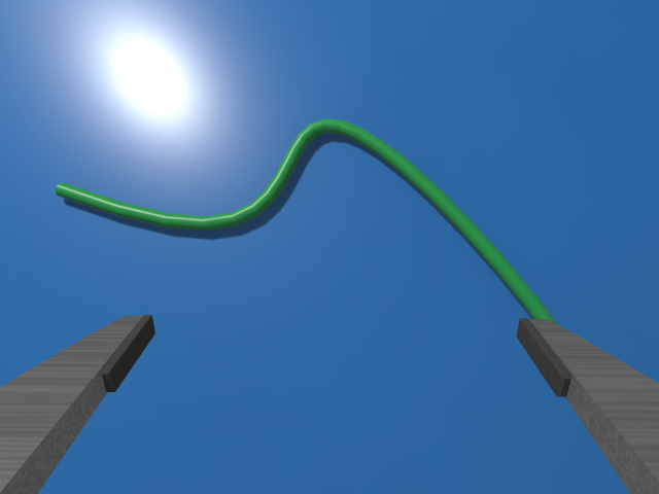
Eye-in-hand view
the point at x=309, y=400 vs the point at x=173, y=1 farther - the point at x=173, y=1
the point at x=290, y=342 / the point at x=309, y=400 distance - 2.5 cm
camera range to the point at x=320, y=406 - 17.8 cm
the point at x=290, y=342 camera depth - 18.4 cm
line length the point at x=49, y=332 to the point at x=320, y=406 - 12.2 cm
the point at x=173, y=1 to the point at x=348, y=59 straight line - 9.9 cm
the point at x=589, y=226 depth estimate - 19.2 cm
